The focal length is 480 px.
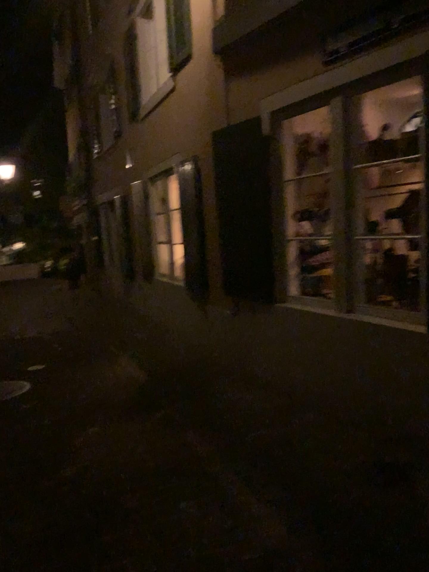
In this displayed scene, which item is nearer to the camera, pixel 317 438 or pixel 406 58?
pixel 406 58

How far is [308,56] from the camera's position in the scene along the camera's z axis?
333cm

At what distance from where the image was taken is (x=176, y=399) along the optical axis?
418 cm

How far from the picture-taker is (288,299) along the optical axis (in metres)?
3.96

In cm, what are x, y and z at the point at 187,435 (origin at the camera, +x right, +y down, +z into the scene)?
(-19, 113, 345)

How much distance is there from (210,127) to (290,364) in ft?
7.74

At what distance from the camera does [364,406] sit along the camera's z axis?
10.6 feet

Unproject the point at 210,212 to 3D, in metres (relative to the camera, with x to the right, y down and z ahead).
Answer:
(-0.03, -0.67, 4.70)

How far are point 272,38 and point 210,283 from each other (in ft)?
7.64

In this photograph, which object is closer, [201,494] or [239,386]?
[201,494]

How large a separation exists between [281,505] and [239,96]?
3159 millimetres

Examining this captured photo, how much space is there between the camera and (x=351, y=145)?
127 inches

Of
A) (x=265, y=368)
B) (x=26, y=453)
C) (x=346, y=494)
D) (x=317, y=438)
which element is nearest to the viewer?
(x=346, y=494)

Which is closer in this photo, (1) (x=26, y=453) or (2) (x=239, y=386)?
(1) (x=26, y=453)

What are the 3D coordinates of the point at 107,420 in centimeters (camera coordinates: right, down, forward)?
(-86, 114, 388)

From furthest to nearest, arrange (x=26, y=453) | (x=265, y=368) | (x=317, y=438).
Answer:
1. (x=265, y=368)
2. (x=26, y=453)
3. (x=317, y=438)

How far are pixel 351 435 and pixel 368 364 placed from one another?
0.50 meters

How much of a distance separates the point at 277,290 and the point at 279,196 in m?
0.78

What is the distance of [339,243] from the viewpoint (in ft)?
10.9

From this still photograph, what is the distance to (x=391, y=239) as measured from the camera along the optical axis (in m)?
3.02

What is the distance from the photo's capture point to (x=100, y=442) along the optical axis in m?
3.48

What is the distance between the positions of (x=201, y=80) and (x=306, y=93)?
1.66 m

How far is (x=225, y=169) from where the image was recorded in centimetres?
426
